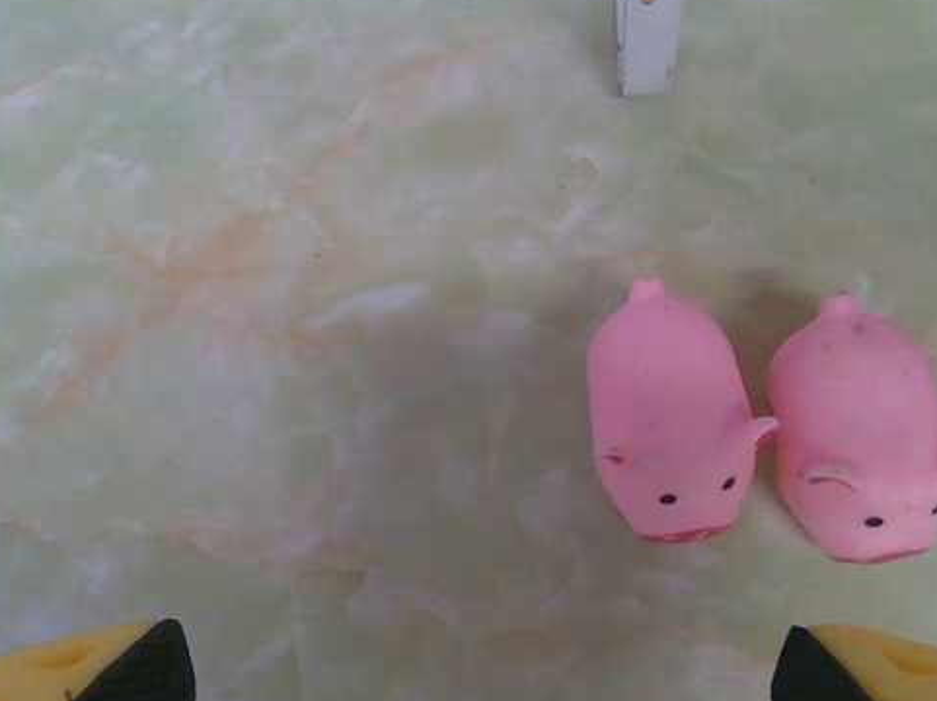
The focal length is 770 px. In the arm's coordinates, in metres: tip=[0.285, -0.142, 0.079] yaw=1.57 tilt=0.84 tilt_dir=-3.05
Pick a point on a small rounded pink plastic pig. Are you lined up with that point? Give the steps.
Small rounded pink plastic pig: pixel (678, 435)
Where the gripper would land if lowered vertically: (518, 623)
Offset right in the image ≈ 0.030 m
Offset up in the image ≈ 0.032 m
Image right, in the arm's axes = (cos(yaw), sin(yaw)) = (cos(1.57), sin(1.57)) = (0.001, 1.000)
Image up, in the arm's axes = (-sin(yaw), cos(yaw)) = (-1.000, 0.001)
Move = offset right × image right + offset up × image up = 0.030 × (0.001, 1.000) + 0.032 × (-1.000, 0.001) = (-0.032, 0.030) m
Target = tip + move = (0.285, -0.142) + (-0.032, 0.030) = (0.253, -0.112) m
Length of the move = √((-0.032)² + 0.030²) = 0.044 m
Lined up (within 0.02 m)? 0.044 ≥ 0.02, so no
